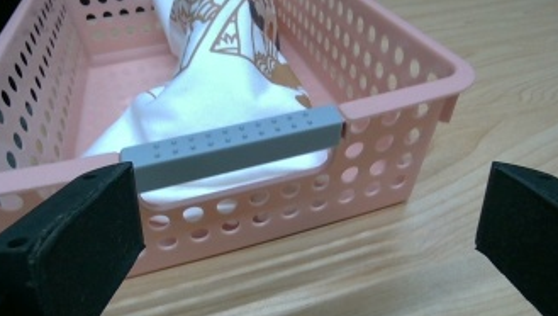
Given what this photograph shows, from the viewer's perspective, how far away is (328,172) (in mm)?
168

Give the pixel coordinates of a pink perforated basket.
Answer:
(396,82)

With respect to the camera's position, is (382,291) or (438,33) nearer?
(382,291)

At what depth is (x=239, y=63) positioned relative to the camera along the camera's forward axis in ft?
0.676

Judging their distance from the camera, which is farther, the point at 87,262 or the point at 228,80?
the point at 228,80

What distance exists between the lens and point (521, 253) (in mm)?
79

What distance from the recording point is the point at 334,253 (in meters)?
0.187

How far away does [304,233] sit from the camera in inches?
7.73

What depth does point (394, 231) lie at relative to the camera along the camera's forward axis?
0.196 meters

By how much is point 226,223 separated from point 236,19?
0.121m

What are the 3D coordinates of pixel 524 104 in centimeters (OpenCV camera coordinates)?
(18.7, -4.1, 28.0)

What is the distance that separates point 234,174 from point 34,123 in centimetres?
13.1

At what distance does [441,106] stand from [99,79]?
0.966 ft

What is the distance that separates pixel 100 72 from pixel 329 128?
0.951ft

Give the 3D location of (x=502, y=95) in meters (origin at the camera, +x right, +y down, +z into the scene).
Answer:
(0.176, -0.048, 0.289)

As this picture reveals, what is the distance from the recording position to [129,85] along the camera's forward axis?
32.5 centimetres

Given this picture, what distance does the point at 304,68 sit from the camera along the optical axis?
331mm

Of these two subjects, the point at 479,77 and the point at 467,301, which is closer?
the point at 467,301
